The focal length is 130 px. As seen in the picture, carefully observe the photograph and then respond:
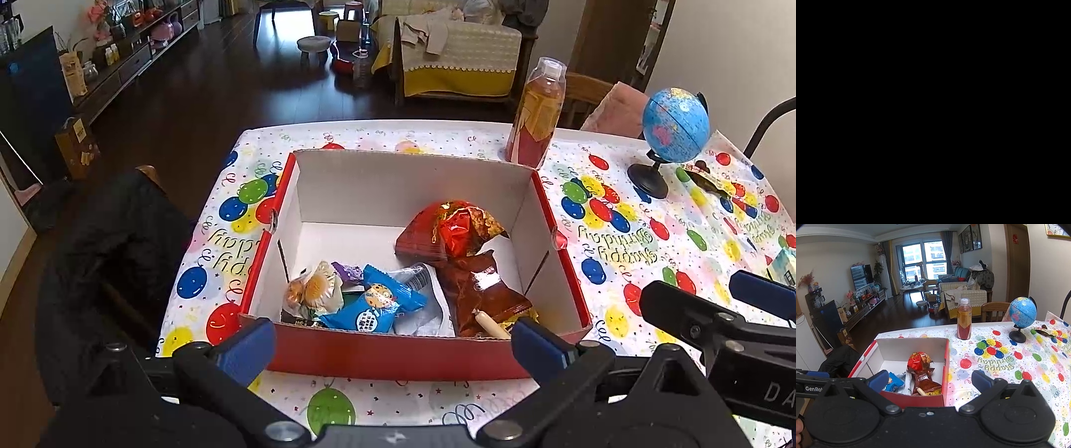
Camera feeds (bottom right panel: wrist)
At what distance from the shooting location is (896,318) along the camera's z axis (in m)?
2.81

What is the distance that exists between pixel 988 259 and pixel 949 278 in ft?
3.66

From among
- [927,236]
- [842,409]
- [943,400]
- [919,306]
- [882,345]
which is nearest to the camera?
[842,409]

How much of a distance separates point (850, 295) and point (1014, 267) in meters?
3.61

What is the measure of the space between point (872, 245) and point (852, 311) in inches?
113.42

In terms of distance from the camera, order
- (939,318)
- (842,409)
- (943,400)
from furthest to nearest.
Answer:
(939,318) > (943,400) > (842,409)

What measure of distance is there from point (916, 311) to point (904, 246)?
121.91 inches

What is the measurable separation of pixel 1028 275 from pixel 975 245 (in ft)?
4.13

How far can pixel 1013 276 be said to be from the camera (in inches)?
67.19

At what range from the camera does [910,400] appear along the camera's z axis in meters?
0.28

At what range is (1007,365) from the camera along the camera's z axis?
0.42 metres

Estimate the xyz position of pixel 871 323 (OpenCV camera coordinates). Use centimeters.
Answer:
(-139.4, -43.1, 276.8)

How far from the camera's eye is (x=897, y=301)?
13.066 ft

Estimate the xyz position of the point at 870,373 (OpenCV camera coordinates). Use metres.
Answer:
(-0.221, 0.116, 0.422)

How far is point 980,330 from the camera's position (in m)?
0.63

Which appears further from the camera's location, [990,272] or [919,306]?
[919,306]

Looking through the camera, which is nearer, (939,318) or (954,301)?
(954,301)

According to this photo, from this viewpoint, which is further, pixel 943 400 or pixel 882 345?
pixel 882 345

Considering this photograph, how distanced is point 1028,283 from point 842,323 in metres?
3.64

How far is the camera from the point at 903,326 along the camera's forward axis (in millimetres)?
2417

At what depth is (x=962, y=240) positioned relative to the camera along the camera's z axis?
112.52 inches

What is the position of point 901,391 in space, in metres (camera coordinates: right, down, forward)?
(-0.095, 0.160, 0.378)

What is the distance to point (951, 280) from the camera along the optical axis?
106.37 inches
